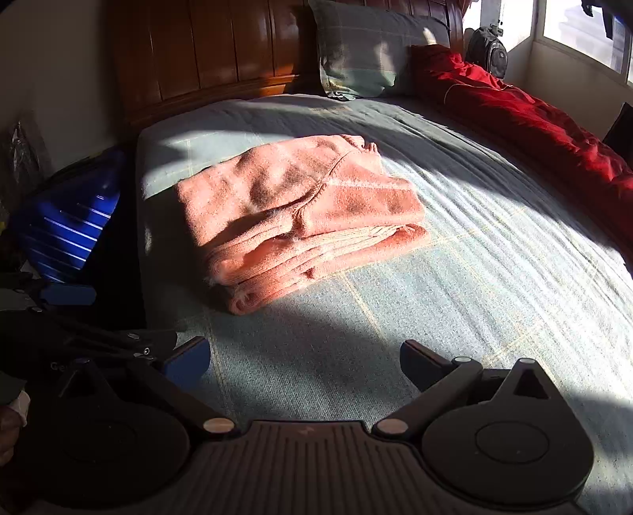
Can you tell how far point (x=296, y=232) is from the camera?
28.0 centimeters.
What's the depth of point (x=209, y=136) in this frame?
56.9 centimeters.
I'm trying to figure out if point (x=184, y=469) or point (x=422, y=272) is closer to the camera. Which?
Point (x=184, y=469).
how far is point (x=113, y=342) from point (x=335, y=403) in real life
16.5 centimeters.
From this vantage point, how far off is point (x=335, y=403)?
21.5 centimeters.
